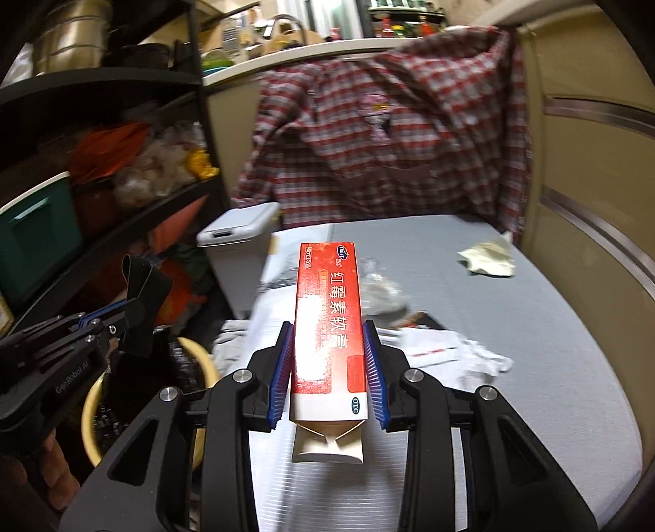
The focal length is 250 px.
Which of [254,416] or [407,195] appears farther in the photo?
[407,195]

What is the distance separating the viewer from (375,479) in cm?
14.7

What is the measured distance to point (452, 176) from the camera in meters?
0.524

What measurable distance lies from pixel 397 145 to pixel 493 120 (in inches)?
10.39

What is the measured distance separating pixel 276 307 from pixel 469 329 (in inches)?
10.51

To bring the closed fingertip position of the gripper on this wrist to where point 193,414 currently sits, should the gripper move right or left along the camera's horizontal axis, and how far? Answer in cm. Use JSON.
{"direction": "left", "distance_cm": 4.3}

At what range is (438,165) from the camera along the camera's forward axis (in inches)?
20.37

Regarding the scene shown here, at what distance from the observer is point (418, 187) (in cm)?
59.1

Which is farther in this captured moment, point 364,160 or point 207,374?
point 364,160

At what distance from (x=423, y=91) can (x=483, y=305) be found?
0.477 m

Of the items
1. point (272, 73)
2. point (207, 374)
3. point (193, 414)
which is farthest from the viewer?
point (272, 73)

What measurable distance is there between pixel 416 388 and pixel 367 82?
0.714m

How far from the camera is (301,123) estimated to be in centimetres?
62.5

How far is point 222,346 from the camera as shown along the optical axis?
67.7 cm

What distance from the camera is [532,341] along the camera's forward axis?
22.3 cm

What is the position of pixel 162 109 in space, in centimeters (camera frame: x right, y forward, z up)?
(-59.3, 61.9, 57.0)

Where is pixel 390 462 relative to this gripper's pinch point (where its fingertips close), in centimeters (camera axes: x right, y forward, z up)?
(5.1, 2.9, -12.4)

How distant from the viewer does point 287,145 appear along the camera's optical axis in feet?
2.193

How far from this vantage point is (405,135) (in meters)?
0.528

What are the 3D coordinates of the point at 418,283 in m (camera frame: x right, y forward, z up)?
(0.136, 0.363, -0.022)

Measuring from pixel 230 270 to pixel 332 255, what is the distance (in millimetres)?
576

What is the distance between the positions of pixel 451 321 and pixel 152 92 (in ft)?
2.965

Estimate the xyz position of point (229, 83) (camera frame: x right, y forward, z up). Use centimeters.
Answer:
(-30.9, 59.1, 58.5)

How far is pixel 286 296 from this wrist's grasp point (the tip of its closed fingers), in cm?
26.1

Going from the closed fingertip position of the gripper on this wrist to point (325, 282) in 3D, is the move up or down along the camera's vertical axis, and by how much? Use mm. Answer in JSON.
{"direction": "up", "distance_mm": 29}

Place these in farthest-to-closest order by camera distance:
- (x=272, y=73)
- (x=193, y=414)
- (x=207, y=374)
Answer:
(x=272, y=73) → (x=207, y=374) → (x=193, y=414)

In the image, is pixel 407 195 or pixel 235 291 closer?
pixel 407 195
